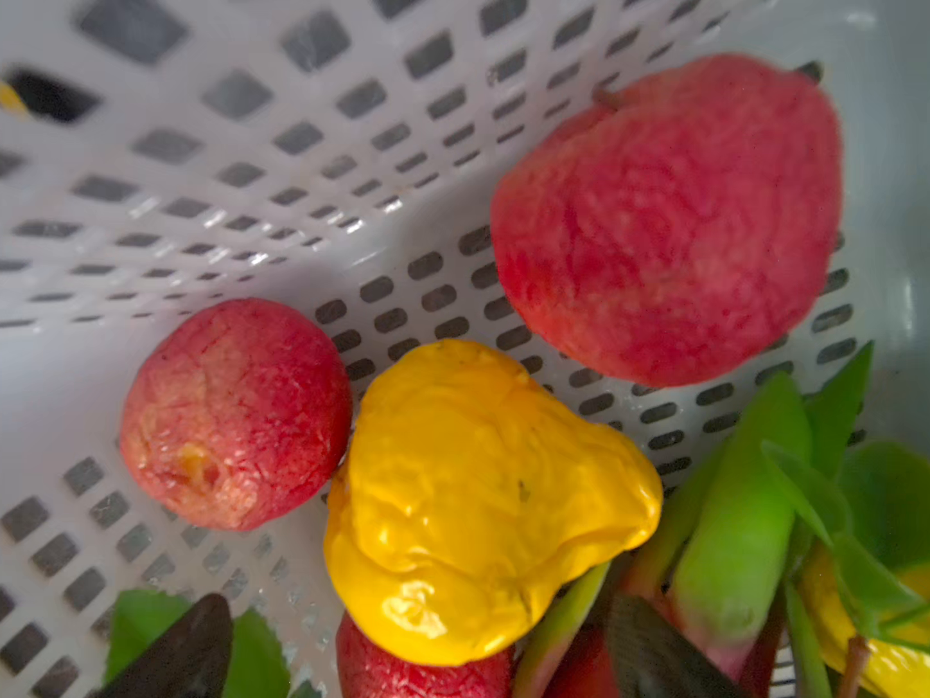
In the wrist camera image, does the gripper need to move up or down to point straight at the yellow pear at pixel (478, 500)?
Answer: Camera frame says up.
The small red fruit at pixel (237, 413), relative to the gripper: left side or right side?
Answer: Should be left.
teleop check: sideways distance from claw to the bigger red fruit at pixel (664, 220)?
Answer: 3.7 cm right.
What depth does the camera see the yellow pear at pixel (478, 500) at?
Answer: It's roughly 8.2 cm from the lens.
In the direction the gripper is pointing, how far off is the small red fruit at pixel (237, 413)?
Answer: 2.0 cm or so.
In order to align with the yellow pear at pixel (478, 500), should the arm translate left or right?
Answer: That's right.
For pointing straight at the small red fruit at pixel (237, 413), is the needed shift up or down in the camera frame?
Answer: Up, in the image.
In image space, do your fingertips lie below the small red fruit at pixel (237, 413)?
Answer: Yes.
